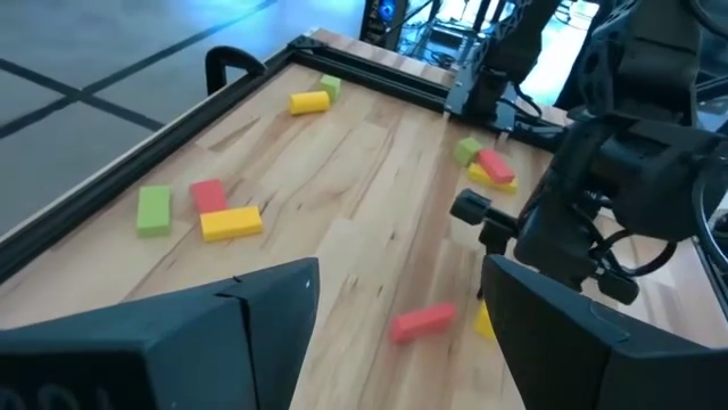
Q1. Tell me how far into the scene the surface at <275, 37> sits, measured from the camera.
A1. I'd say 272.7 cm.

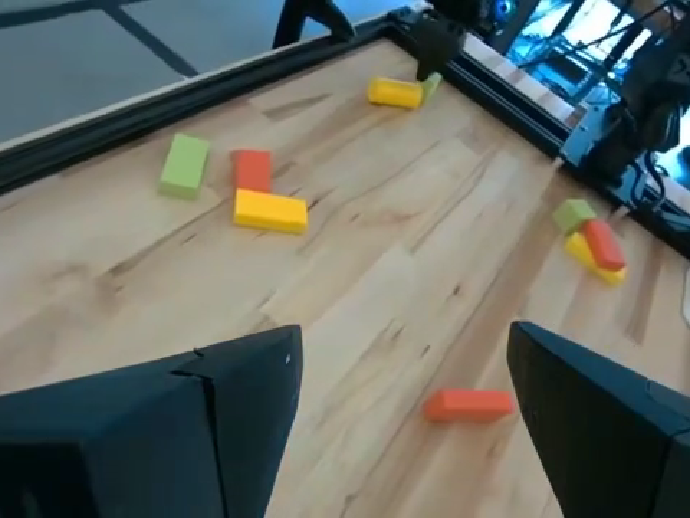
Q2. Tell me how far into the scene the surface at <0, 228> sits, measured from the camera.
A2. I'd say 32.8 cm.

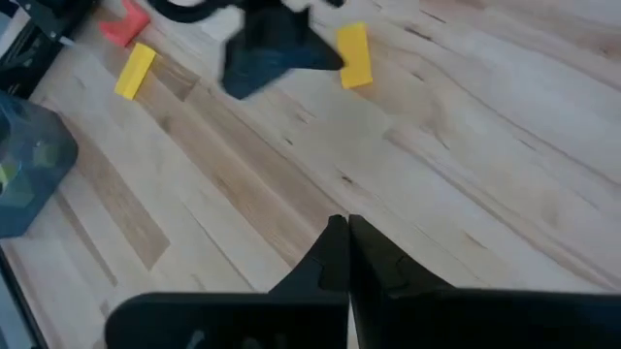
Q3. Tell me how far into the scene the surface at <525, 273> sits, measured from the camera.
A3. I'd say 24.2 cm.

